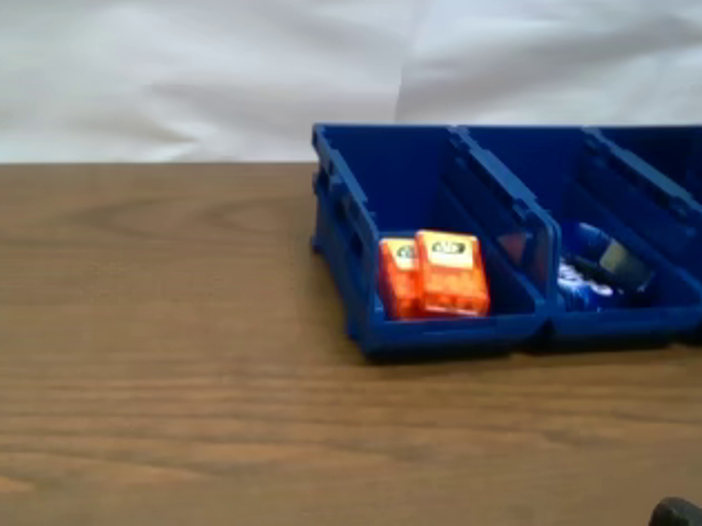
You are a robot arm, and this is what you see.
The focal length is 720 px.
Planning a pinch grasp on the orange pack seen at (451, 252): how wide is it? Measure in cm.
about 3.5cm
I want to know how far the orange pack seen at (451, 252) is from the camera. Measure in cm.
about 40.5cm
